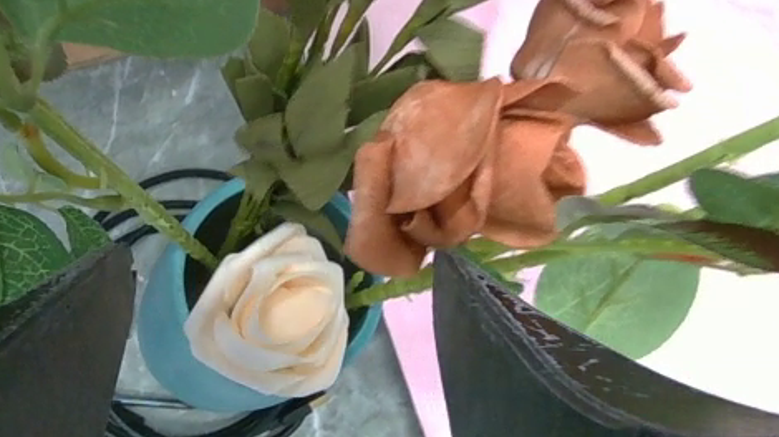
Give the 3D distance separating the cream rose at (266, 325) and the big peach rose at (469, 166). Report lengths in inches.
I'd say 3.6 inches.
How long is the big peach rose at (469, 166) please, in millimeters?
Around 44 millimeters, longest side.
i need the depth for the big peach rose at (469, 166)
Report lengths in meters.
Maybe 0.134 meters.
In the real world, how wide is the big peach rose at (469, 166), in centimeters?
My estimate is 3.1 centimeters.
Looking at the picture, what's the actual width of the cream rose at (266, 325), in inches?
Maybe 1.8 inches.
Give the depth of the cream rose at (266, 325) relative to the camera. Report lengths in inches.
Estimated at 8.0 inches.
